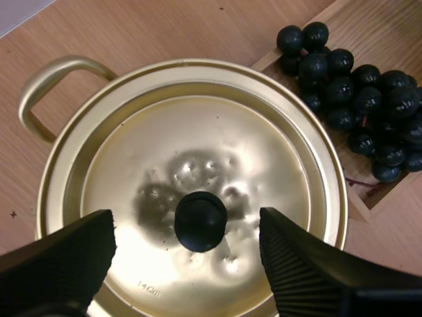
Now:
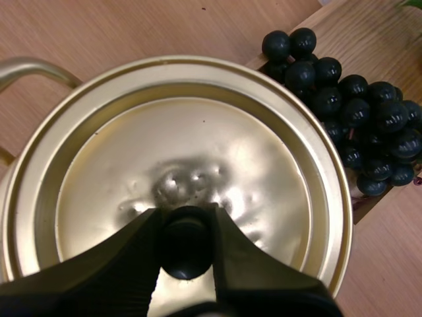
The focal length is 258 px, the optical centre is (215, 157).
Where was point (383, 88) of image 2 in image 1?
[396, 76]
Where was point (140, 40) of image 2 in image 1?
[164, 40]
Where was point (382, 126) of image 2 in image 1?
[394, 112]
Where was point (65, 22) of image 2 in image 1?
[98, 26]
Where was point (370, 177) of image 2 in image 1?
[384, 163]
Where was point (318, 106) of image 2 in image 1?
[331, 95]
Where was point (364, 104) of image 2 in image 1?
[376, 92]
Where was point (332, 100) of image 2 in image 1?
[344, 89]
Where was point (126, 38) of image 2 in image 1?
[152, 38]
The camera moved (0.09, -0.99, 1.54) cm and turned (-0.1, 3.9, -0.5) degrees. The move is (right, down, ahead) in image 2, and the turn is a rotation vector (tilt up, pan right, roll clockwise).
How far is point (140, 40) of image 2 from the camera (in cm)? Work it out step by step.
In image 1: (164, 40)
Lens distortion: small
With the camera's turn undone = (164, 40) rotated by (0.1, -3.9, 0.5) degrees = (146, 37)
Disparity in x = 146 − 140 = 6 px, too small to triangulate
Depth by eye ≈ 20.2 cm
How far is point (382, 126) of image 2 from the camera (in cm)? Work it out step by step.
In image 1: (394, 112)
Lens distortion: small
With the camera's turn undone = (394, 112) rotated by (0.1, -3.9, 0.5) degrees = (370, 115)
Disparity in x = 370 − 382 = -12 px
Pixels from centre = 370 − 215 = 155 px
Depth = (focal length × move right − pixels from centre × move ahead) ÷ disparity = (258 × 0.09 − 155 × 1.54) ÷ (-12) = (23.22 − 238.7) ÷ (-12) = -215.48 ÷ (-12) = 18.0 cm
